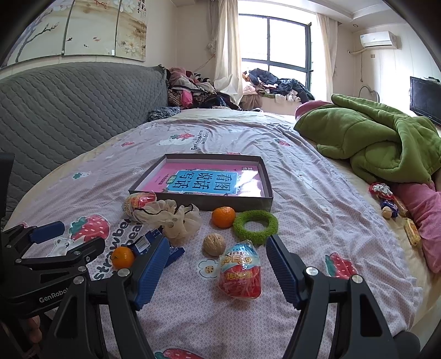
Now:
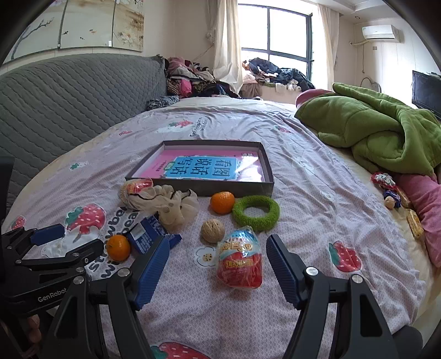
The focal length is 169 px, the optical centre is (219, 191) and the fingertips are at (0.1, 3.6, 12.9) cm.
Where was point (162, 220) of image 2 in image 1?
[166, 233]
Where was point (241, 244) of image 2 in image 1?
[242, 257]
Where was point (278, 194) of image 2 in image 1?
[277, 208]
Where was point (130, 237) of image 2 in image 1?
[134, 249]
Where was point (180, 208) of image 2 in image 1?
[183, 223]
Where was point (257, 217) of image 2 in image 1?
[256, 231]
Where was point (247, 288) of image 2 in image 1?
[247, 299]
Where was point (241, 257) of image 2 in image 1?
[241, 270]
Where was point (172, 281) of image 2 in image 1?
[176, 292]
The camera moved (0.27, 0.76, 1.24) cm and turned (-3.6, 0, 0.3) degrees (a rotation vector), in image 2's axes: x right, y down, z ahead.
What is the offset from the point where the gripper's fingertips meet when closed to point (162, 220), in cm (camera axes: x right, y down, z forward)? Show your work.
Same point in image 1: (166, 233)
Lens distortion: small
Corrected for the turn = (166, 233) rotated by (3.6, 0, -0.3) degrees = (167, 222)
Disparity in x = 167 - 162 = 5 px, too small to triangulate
Estimated depth ≈ 21.6 cm
Right of the camera ≈ -7.7 cm
Down from the camera ≈ 3.8 cm
From the fingertips = (right, down, depth) - fingertips = (-7.7, 3.8, 21.6) - (0.1, 3.6, 12.9) = (-7.8, 0.2, 8.7) cm
Between the fingers? no
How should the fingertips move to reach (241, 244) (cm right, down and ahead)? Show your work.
Same point in image 1: (242, 257)
Lens distortion: small
Corrected for the turn = (242, 257) rotated by (3.6, 0, -0.3) degrees = (242, 245)
Disparity in x = 242 - 241 = 1 px, too small to triangulate
Estimated depth ≈ 17.2 cm
Right of the camera ≈ 2.4 cm
Down from the camera ≈ 5.5 cm
From the fingertips = (right, down, depth) - fingertips = (2.4, 5.5, 17.2) - (0.1, 3.6, 12.9) = (2.3, 1.9, 4.3) cm
Between the fingers? no
